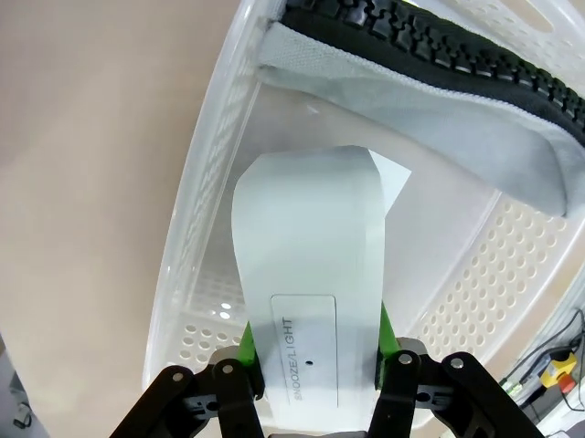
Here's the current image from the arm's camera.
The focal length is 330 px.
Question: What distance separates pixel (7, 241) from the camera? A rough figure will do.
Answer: 8 in

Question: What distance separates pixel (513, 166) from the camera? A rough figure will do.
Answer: 5 in

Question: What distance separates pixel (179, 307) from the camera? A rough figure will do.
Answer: 9 in

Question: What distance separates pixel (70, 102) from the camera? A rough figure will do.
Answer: 6 in

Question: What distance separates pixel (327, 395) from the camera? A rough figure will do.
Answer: 5 in

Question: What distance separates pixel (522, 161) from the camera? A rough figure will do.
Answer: 5 in

